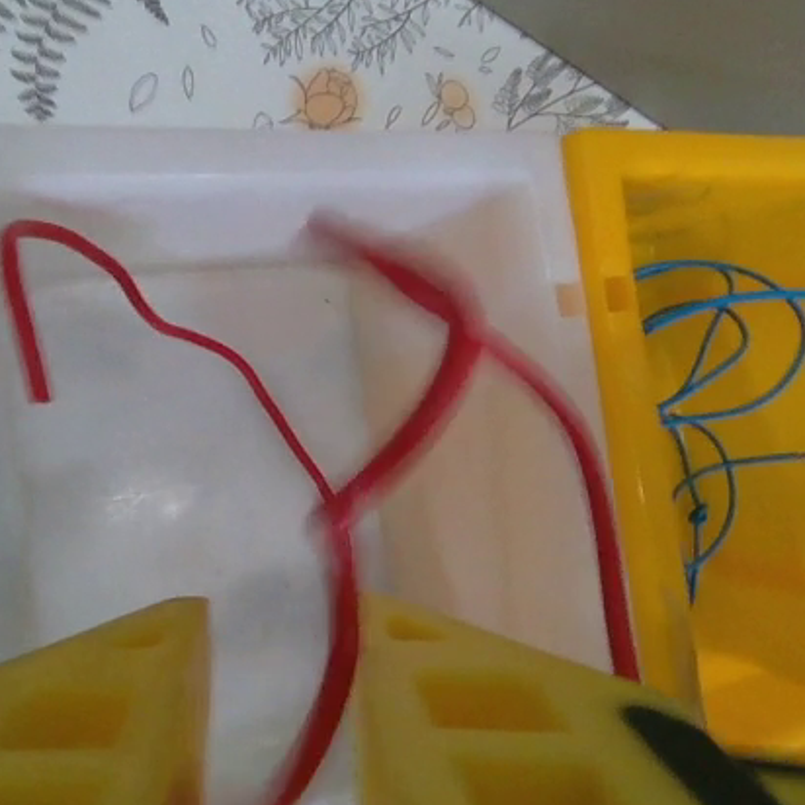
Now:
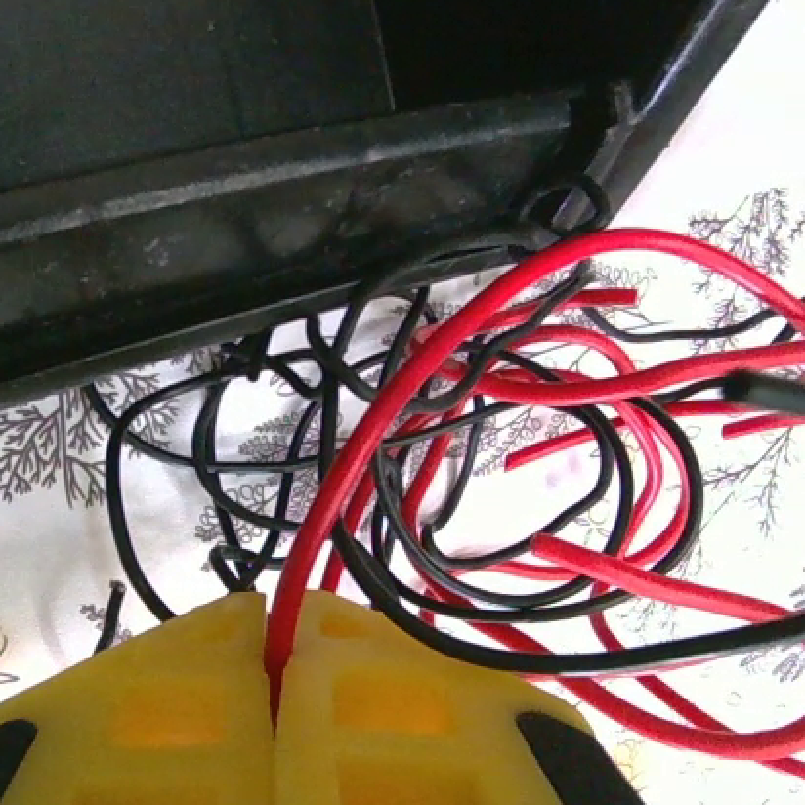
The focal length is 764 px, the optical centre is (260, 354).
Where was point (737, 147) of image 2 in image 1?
out of view
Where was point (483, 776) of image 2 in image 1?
on the gripper
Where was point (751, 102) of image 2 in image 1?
out of view
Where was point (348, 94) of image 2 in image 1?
out of view
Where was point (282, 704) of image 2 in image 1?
on the gripper
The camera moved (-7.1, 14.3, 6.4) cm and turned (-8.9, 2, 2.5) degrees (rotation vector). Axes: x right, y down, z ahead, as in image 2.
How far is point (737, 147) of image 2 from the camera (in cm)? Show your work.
Same point in image 1: out of view, so can't triangulate
Depth ~ 11.6 cm
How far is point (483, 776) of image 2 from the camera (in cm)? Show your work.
Same point in image 1: it moves with the camera, so can't triangulate
Depth ~ 5.7 cm
